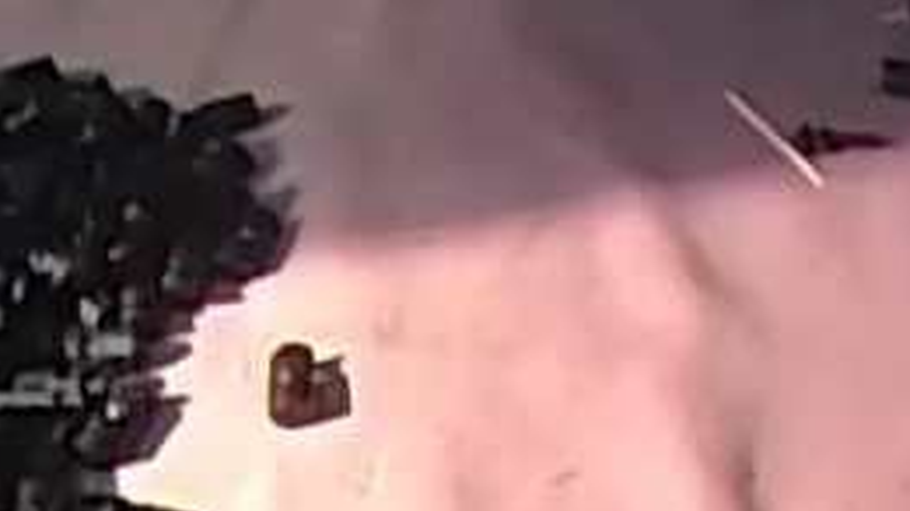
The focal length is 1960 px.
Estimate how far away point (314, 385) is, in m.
0.56
